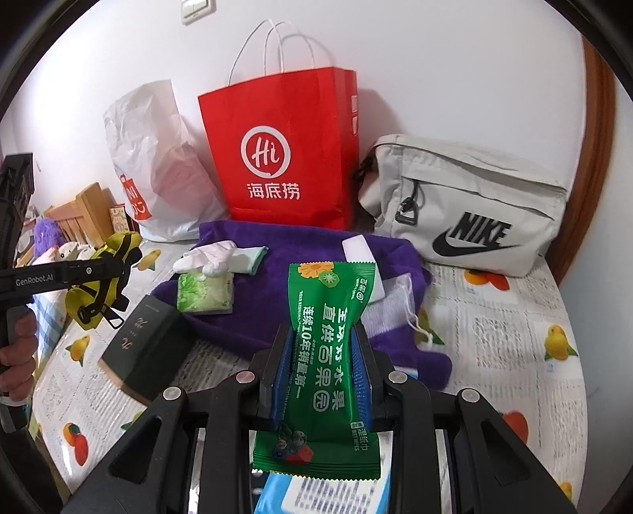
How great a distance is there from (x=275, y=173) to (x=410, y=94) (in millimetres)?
267

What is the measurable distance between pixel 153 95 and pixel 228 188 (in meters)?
0.230

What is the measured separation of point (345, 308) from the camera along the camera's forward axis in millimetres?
127

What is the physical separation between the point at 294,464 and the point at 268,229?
36.2 cm

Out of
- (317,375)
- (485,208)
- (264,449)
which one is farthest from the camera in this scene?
(485,208)

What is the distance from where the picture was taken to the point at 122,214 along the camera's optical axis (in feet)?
2.138

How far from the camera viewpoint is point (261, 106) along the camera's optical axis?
27.8cm

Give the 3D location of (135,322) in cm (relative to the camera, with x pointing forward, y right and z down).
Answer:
(22.5, -22.5, 6.5)

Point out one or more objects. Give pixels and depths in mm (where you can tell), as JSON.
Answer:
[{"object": "wooden rack", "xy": [83, 214]}, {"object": "green tissue pack", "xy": [206, 293], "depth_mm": 289}, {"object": "pouch", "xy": [103, 285]}, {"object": "dark green box", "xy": [146, 344], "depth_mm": 205}, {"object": "white glove", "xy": [210, 257]}, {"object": "purple towel", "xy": [285, 277]}]

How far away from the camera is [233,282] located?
13.52 inches

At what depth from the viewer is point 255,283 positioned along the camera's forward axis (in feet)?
1.122

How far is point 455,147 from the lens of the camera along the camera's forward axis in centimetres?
27.2

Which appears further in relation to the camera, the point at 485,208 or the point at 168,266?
the point at 168,266

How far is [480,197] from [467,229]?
1.93 inches

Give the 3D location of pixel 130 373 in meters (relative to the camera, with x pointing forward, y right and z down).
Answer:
(0.178, -0.200, 0.109)

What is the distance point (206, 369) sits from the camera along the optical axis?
0.249m

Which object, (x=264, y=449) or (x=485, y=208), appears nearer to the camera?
(x=264, y=449)

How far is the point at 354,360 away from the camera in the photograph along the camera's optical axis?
0.101 m
